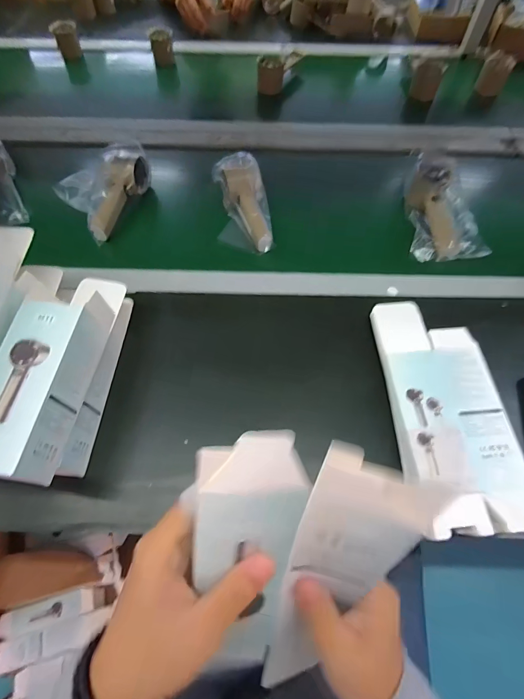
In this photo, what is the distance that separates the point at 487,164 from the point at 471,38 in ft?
1.394

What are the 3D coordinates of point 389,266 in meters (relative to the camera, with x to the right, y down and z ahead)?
(0.283, -0.184, 0.786)

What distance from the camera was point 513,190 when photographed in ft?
2.240

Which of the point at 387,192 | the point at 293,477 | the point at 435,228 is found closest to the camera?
the point at 293,477

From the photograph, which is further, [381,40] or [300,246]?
[381,40]

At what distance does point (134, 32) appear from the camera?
1079 mm

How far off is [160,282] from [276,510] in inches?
16.91

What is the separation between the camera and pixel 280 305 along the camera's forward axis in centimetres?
48.2

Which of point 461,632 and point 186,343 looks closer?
point 186,343

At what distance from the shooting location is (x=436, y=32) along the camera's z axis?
35.30 inches

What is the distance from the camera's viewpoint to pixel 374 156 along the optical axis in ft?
2.482

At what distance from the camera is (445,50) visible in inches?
34.08

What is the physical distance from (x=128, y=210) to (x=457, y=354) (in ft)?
1.741

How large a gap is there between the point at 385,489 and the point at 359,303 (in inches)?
13.58

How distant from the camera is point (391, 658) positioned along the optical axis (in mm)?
227

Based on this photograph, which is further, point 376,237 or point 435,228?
point 376,237

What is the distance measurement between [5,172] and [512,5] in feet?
3.850

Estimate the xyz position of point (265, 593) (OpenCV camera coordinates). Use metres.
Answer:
(0.002, 0.158, 0.229)

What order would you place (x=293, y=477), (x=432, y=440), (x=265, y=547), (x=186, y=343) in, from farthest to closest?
(x=186, y=343) → (x=432, y=440) → (x=265, y=547) → (x=293, y=477)

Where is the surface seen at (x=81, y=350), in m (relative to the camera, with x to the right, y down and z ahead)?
(-0.180, 0.001, 0.354)

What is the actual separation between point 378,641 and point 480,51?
1.200 meters

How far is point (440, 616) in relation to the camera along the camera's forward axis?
1684mm

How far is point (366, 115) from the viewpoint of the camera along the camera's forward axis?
3.346 feet
